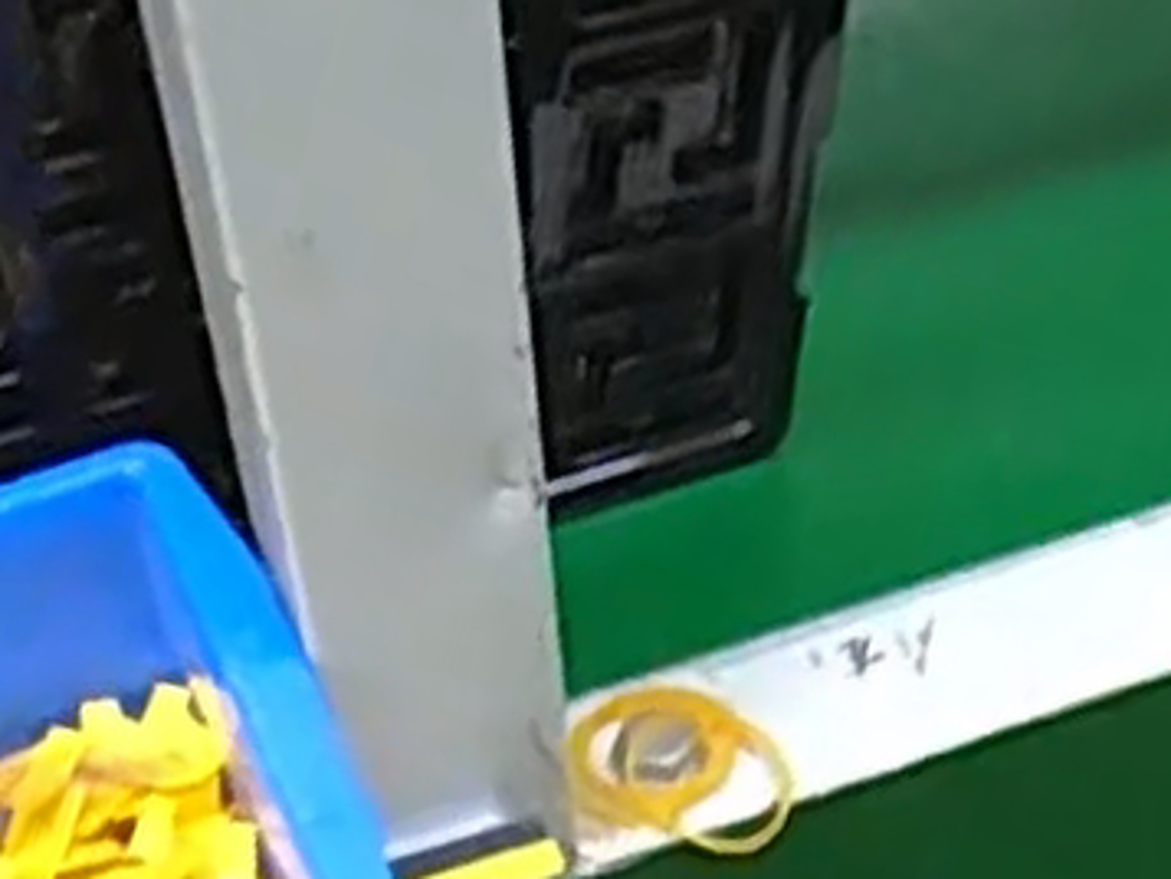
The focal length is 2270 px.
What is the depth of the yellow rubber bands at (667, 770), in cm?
41.7
